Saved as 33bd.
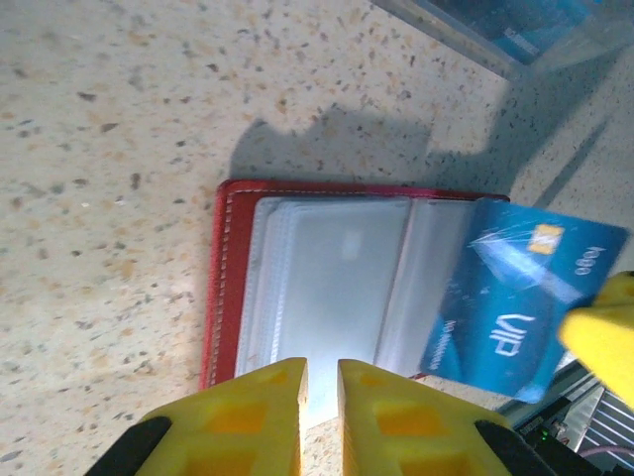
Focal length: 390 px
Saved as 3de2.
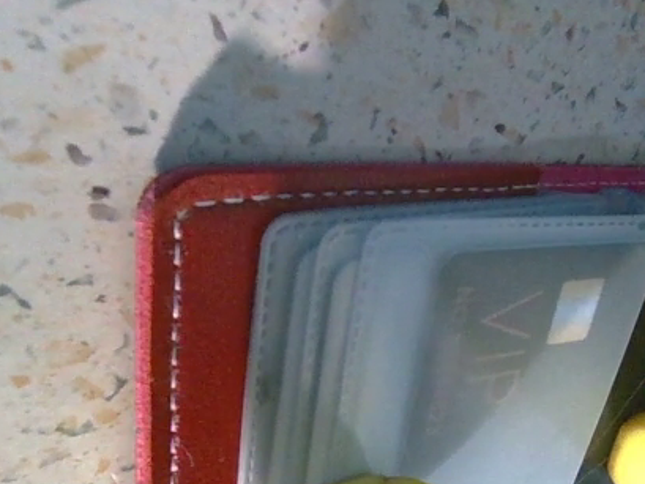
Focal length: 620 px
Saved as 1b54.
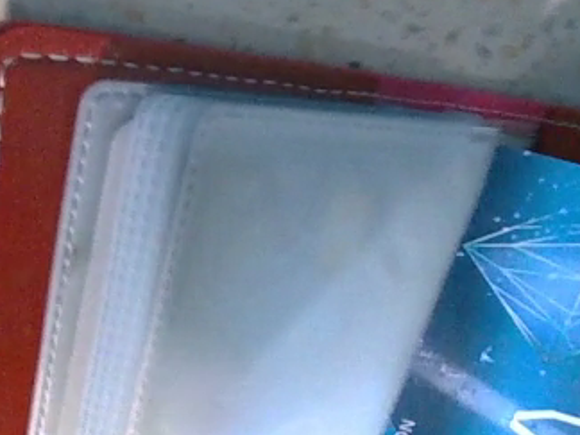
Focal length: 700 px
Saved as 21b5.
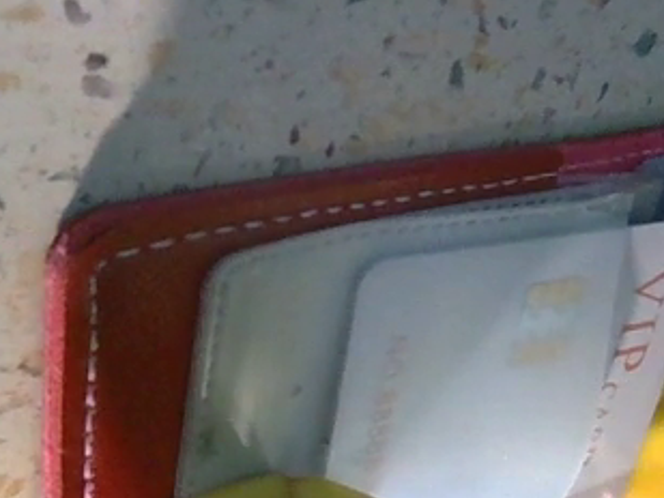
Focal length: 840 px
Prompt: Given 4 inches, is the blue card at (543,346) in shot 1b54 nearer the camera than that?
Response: nope

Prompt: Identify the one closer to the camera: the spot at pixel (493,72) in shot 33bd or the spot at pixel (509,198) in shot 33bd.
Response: the spot at pixel (493,72) in shot 33bd

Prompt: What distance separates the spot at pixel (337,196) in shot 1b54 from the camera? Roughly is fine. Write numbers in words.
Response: four inches

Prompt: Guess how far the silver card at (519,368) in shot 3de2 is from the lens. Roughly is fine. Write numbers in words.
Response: four inches

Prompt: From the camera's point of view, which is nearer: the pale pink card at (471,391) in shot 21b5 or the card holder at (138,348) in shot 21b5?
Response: the card holder

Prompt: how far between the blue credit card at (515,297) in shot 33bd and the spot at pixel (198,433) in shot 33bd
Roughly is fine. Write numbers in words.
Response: six inches

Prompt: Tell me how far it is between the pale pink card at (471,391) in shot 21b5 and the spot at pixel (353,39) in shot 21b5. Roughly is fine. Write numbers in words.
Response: two inches

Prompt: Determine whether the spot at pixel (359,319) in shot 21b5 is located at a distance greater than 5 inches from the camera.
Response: nope

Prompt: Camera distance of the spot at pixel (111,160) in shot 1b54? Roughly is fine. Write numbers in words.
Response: three inches

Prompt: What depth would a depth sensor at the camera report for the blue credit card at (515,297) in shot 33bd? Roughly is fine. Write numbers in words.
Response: six inches

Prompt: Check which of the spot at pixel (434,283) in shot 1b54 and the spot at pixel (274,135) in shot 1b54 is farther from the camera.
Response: the spot at pixel (434,283) in shot 1b54

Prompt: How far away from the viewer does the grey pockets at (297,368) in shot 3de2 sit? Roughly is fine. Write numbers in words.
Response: three inches

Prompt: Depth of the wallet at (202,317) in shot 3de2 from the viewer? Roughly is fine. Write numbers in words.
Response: three inches

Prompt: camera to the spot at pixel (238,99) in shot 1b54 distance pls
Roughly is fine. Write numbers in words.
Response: three inches

